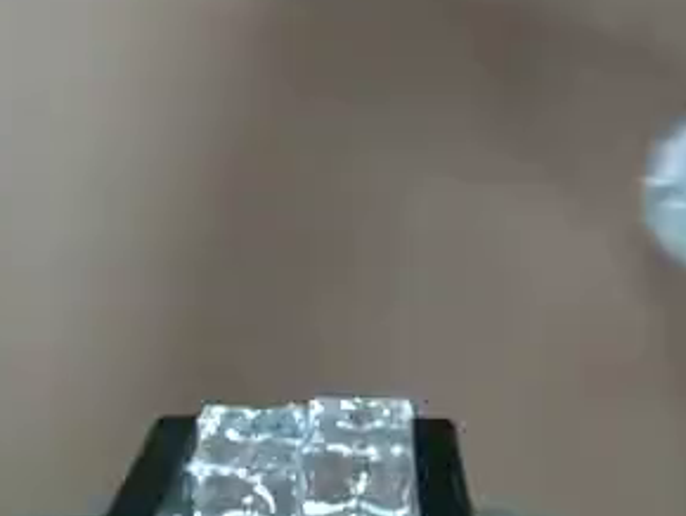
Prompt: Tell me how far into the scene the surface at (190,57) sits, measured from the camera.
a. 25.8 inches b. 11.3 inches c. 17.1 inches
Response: c

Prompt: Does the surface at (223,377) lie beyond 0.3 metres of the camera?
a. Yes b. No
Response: a

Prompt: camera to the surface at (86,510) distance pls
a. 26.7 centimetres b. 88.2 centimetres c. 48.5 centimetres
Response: c

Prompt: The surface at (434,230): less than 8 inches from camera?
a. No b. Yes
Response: a

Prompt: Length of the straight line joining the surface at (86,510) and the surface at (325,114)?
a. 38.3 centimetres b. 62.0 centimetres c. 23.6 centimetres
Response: c

